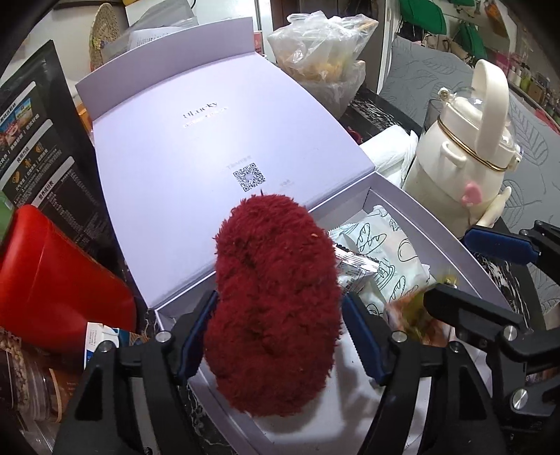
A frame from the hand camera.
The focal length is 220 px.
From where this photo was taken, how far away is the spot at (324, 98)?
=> 27.7 centimetres.
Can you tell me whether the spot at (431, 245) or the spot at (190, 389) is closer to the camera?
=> The spot at (190, 389).
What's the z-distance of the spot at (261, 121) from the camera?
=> 17.1 centimetres.
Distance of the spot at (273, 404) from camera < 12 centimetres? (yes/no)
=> Yes.
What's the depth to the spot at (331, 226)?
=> 19.9 centimetres.
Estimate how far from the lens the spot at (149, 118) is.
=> 15.6 centimetres.
